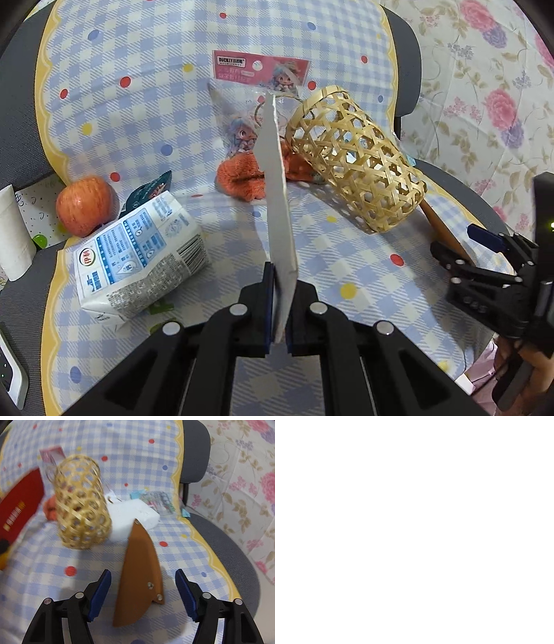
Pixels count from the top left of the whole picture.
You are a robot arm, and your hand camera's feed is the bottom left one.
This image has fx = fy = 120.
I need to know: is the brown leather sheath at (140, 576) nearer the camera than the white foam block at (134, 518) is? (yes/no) Yes
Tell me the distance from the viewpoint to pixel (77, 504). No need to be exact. 0.11 metres
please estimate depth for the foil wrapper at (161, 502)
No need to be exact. 0.30 metres
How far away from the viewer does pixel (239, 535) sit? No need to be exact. 0.32 metres
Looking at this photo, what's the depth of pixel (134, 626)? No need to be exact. 0.09 metres
